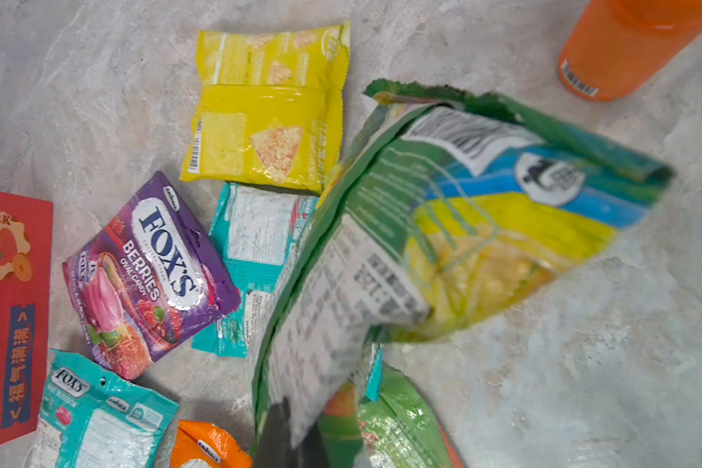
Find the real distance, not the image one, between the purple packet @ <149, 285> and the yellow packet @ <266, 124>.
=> 161 millimetres
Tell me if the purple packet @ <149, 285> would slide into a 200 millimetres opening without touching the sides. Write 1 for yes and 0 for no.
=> 1
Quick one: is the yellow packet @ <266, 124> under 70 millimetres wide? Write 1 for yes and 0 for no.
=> 0
